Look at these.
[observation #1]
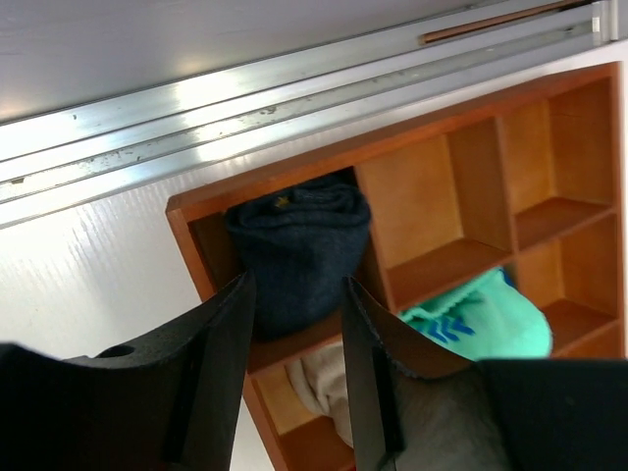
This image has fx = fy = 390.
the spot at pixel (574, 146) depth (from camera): 24.7 centimeters.
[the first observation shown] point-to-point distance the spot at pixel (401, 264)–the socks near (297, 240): 8.9 centimeters.
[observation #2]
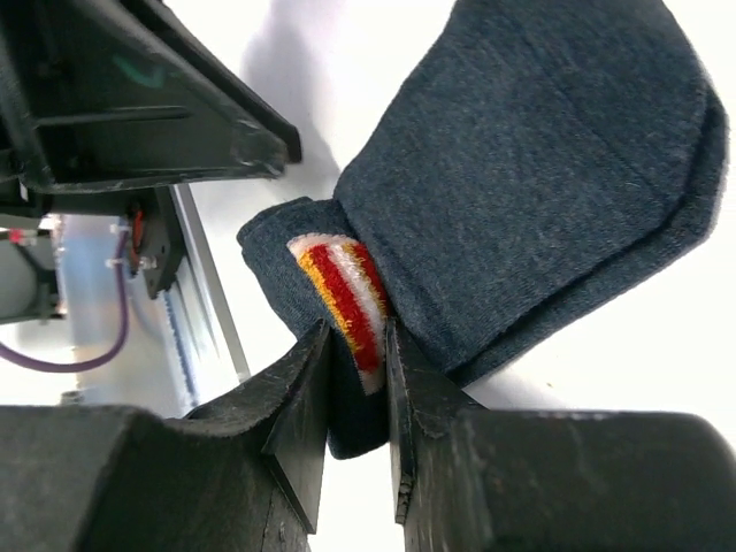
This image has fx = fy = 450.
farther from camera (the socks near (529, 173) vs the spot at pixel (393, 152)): The spot at pixel (393, 152).
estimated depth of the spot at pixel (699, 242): 8.6 centimeters.
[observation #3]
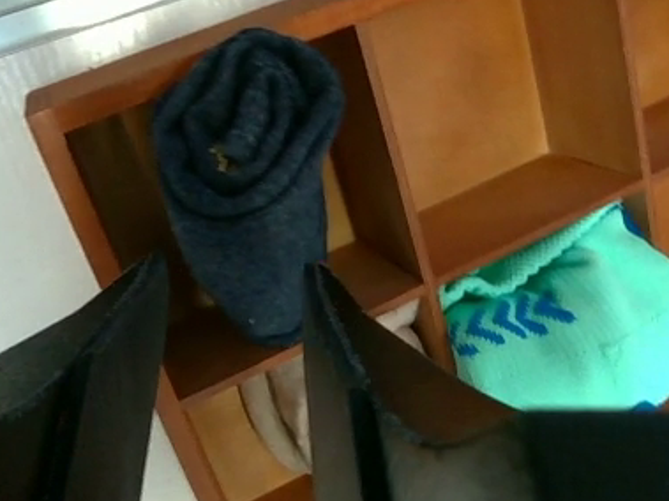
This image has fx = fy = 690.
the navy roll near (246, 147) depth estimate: 15.9 centimeters.
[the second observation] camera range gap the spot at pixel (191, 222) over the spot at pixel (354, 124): 13.6 centimeters.
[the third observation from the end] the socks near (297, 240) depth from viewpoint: 17.7 centimeters.
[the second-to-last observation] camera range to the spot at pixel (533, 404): 11.6 centimeters.
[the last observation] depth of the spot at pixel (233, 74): 16.1 centimeters.
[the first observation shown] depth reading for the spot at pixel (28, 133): 19.1 centimeters.
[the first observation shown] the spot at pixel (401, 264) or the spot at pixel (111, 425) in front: The spot at pixel (111, 425).
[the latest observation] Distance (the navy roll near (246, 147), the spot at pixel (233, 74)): 1.9 centimeters.
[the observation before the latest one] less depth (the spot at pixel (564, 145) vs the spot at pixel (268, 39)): The spot at pixel (564, 145).
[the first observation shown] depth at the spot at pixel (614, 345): 28.7 centimeters.
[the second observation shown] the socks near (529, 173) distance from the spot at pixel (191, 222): 25.2 centimeters.
